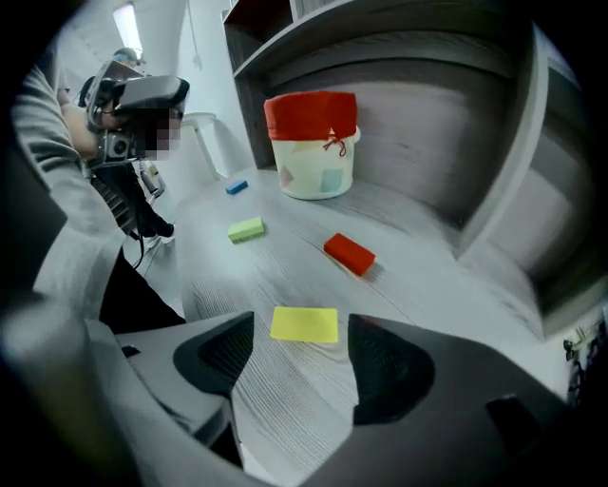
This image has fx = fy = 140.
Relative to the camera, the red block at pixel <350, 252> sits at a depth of 17.2 centimeters.
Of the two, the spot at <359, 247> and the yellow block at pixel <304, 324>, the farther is the spot at <359, 247>.
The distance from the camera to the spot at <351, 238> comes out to 20.7 centimeters.
